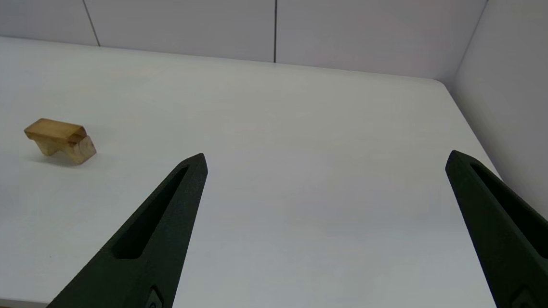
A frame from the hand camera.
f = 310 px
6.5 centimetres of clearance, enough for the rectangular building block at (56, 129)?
yep
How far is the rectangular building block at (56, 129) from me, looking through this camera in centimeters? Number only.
37.7
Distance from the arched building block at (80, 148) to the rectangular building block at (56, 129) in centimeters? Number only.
3.6
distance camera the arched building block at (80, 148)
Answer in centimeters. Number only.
38.2
